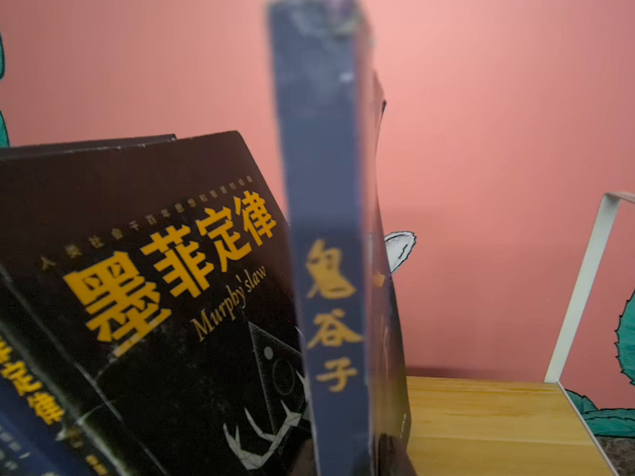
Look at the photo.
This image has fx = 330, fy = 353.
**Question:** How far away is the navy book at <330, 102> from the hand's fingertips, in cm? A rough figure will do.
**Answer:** about 9 cm

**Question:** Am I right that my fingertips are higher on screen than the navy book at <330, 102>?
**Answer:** no

